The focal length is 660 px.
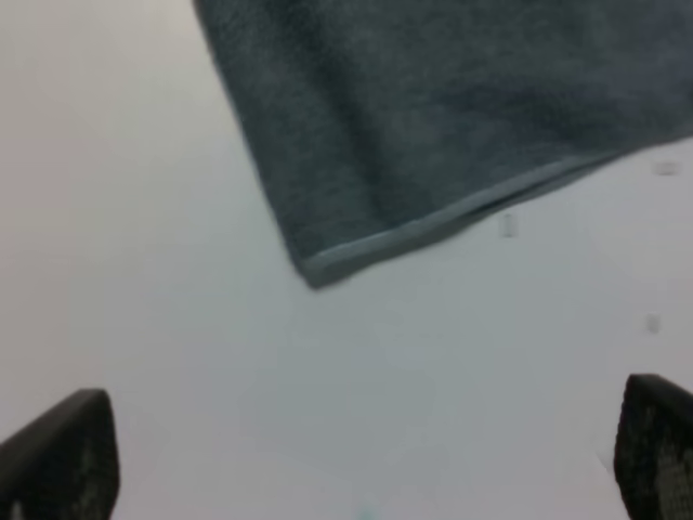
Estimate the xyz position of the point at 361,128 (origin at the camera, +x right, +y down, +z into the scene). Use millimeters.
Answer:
(5, -53, 261)

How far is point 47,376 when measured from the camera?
0.25 m

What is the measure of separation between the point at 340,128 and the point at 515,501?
168mm

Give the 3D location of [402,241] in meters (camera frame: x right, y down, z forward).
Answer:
(0.021, -0.008, 0.264)

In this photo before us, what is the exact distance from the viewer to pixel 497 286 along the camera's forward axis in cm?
27.5

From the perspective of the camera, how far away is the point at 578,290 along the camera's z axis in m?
0.28

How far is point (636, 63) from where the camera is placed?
0.28 metres

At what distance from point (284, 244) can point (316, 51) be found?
7.7 centimetres

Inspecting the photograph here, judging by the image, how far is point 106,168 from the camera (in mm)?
257

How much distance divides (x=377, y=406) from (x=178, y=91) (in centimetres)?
14.9

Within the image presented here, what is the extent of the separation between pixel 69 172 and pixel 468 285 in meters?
0.16

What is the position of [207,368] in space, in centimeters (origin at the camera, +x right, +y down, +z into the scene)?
(-5.5, 4.2, 25.7)

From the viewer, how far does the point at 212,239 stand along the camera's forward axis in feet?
0.86

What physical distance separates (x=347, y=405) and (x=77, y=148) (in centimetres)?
14.5

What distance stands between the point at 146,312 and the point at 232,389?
0.04 m

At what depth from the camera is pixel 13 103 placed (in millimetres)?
252

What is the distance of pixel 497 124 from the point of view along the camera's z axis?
0.877 ft

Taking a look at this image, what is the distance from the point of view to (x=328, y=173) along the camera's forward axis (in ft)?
0.86
